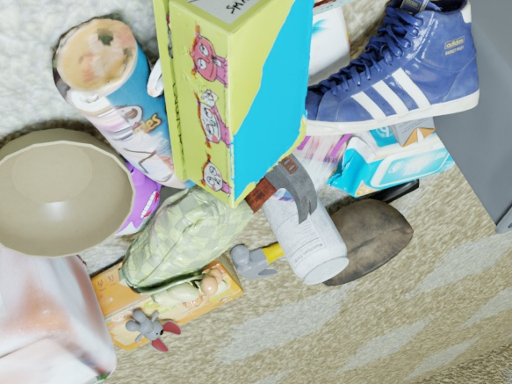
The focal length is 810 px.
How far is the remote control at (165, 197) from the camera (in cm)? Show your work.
Edges: (118, 236), (173, 188)
Physical span across the line of sight ≈ 8.9 cm
Apparent span = √((173 - 118)² + (236 - 188)²) = 73 px
Depth = focal length · physical span / apparent span = 810 · 8.9 / 73 = 98.8 cm
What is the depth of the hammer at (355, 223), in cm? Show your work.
Edges: (229, 258), (419, 184)
Physical span across the line of sight ≈ 32.3 cm
Apparent span = √((419 - 229)² + (258 - 184)²) = 204 px
Depth = focal length · physical span / apparent span = 810 · 32.3 / 204 = 128.2 cm
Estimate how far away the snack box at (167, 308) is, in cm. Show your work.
Edges: (98, 301), (243, 294)
Physical span across the line of sight ≈ 20.3 cm
Apparent span = √((243 - 98)² + (301 - 294)²) = 145 px
Depth = focal length · physical span / apparent span = 810 · 20.3 / 145 = 113.4 cm
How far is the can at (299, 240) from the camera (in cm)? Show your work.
Edges: (274, 196), (321, 283)
Physical span across the line of sight ≈ 13.4 cm
Apparent span = √((321 - 274)² + (283 - 196)²) = 99 px
Depth = focal length · physical span / apparent span = 810 · 13.4 / 99 = 109.6 cm
